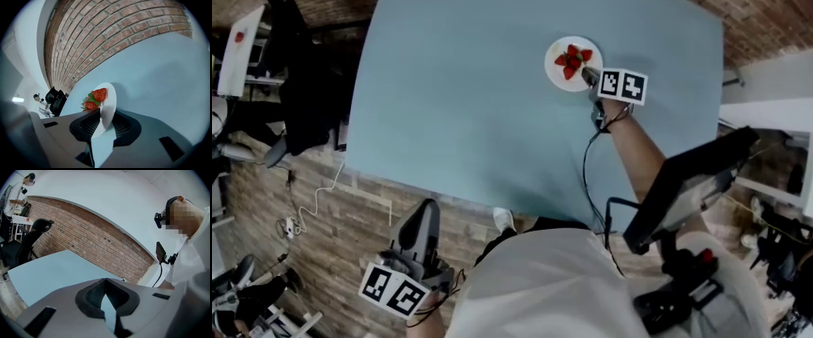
Operator: So how far away from us is the surface at column 142, row 256 in this picture?
[A] 55.4 in
[B] 89.9 in
[C] 34.2 in
Robot: C
Operator: depth from camera for the surface at column 101, row 237
[A] 49.8 in
[B] 30.1 in
Robot: B
Operator: what depth is the surface at column 121, row 264 at
[A] 8.9 in
[B] 17.5 in
[C] 34.3 in
Robot: C
